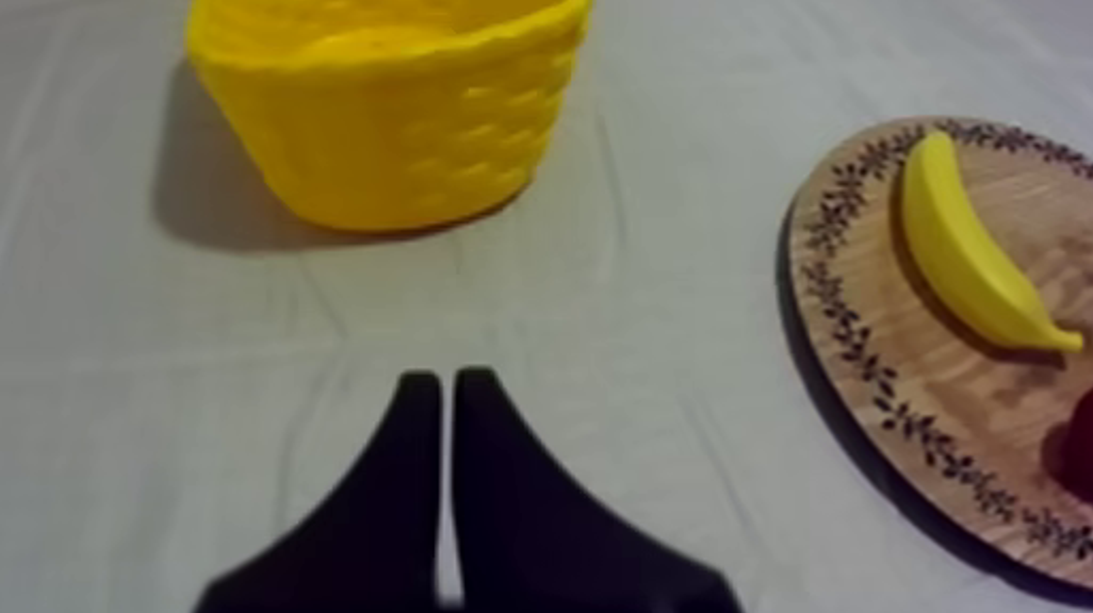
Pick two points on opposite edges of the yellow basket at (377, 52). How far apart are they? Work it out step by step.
True size ≈ 17.8 cm
Edge pixels: (190, 52), (574, 52)
Size in the image = 574 − 190 = 384 px
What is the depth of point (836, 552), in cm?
27.6
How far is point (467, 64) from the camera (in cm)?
34.6
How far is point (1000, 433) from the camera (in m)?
0.304
